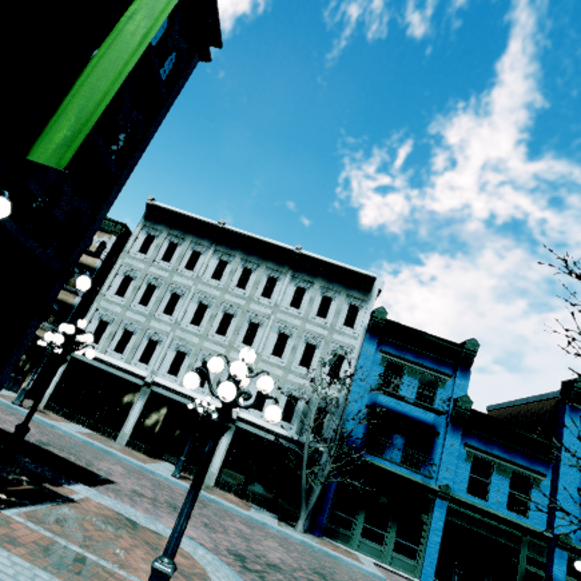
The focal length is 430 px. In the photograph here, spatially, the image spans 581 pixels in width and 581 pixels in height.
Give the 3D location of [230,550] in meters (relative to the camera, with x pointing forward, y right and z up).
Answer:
(11.83, -1.67, -6.91)

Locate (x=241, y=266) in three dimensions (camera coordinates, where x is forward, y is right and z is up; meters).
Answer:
(25.81, -3.11, 1.51)

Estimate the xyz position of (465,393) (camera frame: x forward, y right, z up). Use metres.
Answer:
(23.20, 8.78, -5.16)

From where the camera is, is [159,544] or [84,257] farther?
[84,257]

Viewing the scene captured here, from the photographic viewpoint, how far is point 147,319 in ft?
79.4

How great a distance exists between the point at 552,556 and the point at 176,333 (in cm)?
2050

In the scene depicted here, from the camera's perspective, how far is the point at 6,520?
22.5ft

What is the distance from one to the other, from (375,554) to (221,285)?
1533cm

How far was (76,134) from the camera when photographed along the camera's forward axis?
6.22 meters

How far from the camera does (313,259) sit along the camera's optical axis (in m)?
25.5

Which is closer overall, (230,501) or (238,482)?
(230,501)

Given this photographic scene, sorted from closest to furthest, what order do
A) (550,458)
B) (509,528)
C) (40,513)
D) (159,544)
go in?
(40,513)
(159,544)
(509,528)
(550,458)

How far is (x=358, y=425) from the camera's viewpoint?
22627 millimetres

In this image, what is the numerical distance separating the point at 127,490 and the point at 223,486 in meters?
9.26

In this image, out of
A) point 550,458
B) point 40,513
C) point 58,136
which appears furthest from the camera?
point 550,458

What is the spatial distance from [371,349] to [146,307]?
13.0 m

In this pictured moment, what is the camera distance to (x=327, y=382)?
2184cm

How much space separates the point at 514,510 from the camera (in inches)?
859

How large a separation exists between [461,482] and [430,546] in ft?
10.6

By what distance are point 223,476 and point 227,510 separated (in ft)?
14.2

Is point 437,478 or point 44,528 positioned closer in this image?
point 44,528

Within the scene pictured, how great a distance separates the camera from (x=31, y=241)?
7.36m

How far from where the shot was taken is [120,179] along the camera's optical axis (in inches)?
369
